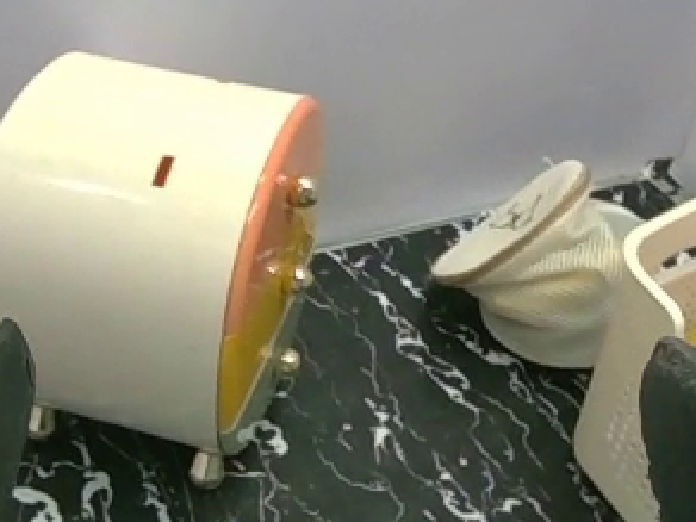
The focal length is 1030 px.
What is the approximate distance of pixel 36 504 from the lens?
69.4 cm

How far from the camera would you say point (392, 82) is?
90.8cm

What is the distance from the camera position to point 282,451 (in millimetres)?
757

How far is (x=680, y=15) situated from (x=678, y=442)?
97.6cm

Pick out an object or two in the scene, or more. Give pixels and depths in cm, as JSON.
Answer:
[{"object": "small cream pouch", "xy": [535, 268], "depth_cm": 81.1}]

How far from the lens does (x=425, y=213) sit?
39.58 inches

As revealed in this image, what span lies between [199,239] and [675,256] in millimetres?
396

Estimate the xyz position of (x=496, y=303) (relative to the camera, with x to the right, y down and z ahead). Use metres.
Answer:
(0.120, 0.034, 0.838)

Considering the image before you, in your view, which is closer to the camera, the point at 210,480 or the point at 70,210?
the point at 70,210

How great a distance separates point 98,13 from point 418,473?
40.8 cm

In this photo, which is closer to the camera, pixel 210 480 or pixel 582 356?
pixel 210 480

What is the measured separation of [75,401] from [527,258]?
0.360 metres

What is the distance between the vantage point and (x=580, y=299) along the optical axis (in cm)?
80.4

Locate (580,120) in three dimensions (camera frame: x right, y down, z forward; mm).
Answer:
(239, -145, 1058)

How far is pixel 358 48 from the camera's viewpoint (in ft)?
2.848

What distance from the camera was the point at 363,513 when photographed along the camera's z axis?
727mm

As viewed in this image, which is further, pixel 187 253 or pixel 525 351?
pixel 525 351

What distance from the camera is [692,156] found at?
3.747 ft
